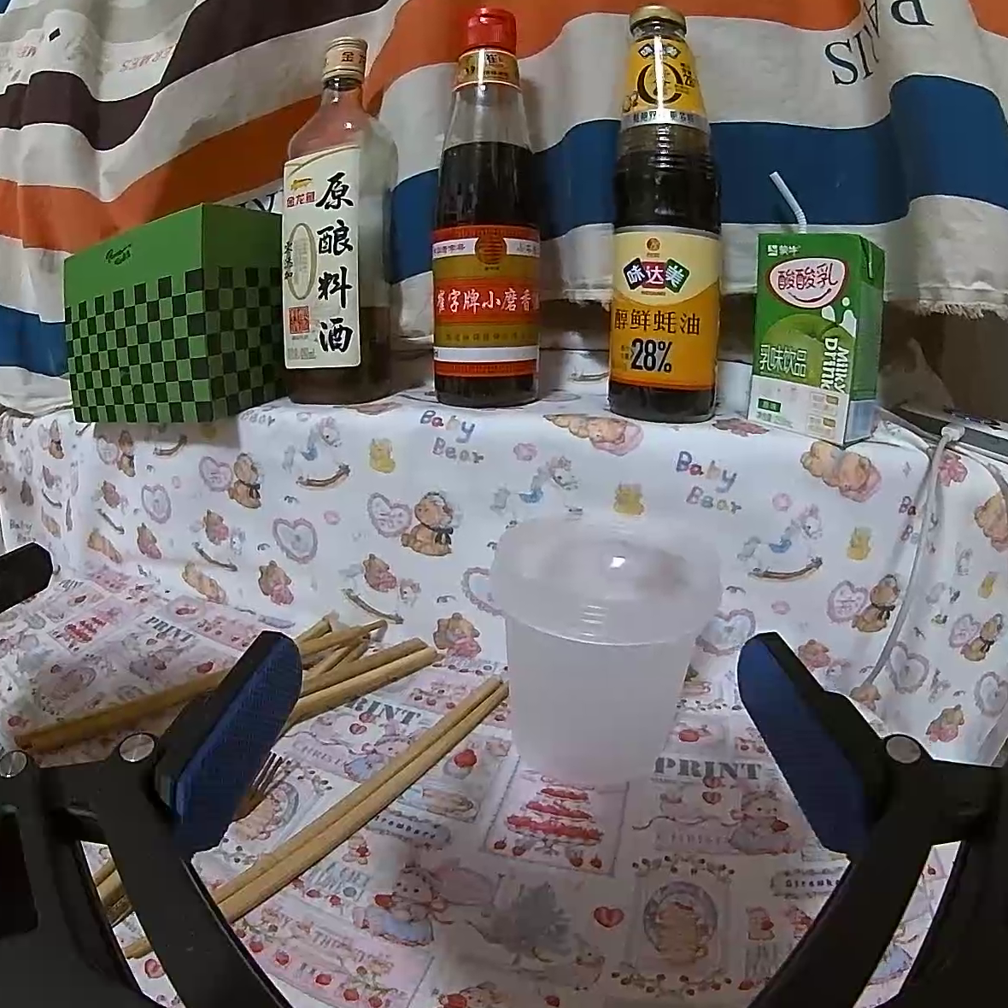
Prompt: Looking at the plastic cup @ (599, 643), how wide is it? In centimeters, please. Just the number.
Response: 7.4

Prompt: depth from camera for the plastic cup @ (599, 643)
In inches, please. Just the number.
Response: 6.9

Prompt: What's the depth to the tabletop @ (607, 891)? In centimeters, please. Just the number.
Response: 15.1

